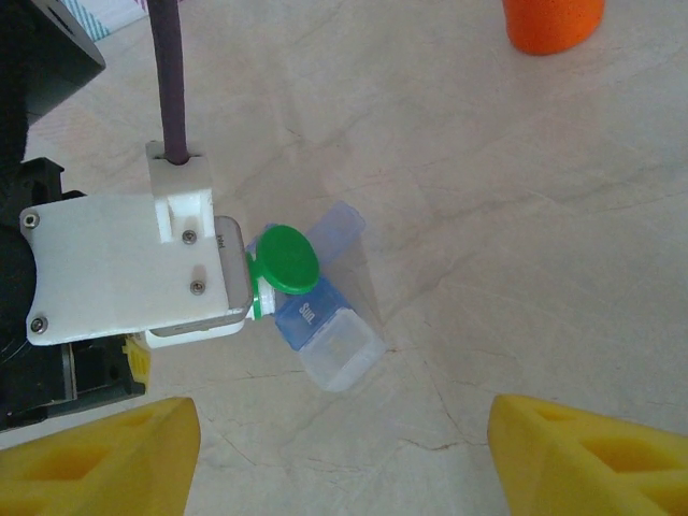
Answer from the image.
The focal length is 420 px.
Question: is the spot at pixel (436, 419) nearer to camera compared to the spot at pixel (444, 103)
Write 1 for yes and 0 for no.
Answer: 1

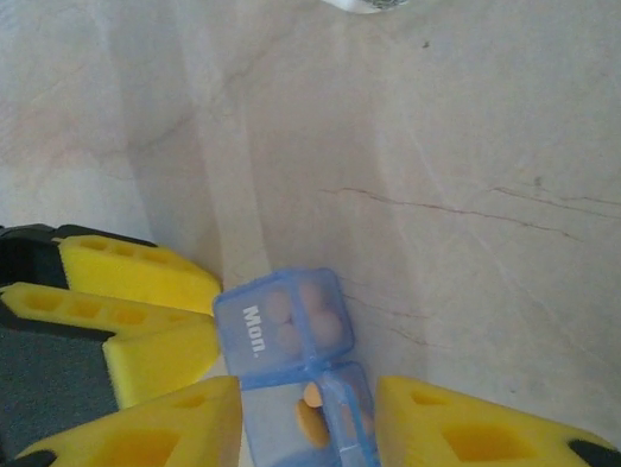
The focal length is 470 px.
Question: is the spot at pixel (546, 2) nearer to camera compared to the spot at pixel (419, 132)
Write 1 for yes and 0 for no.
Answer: 1

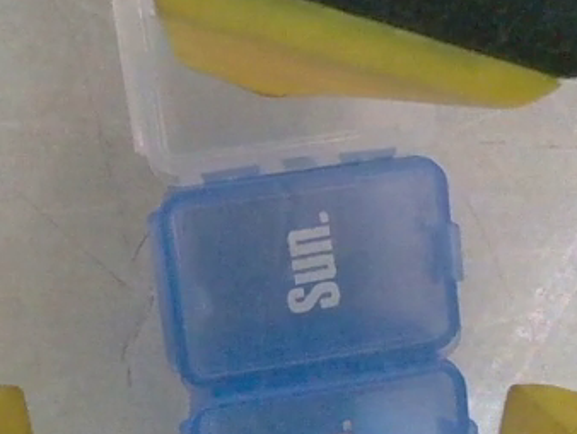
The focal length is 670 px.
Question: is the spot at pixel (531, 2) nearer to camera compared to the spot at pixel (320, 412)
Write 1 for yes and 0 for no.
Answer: 1

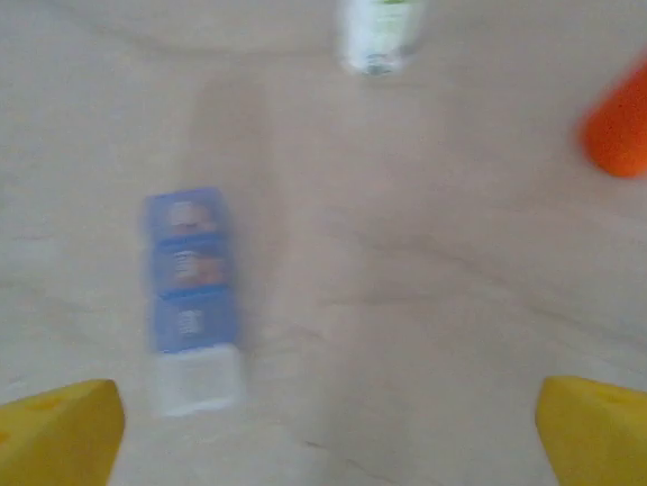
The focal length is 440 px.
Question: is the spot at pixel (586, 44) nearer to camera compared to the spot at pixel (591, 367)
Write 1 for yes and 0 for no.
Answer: 0

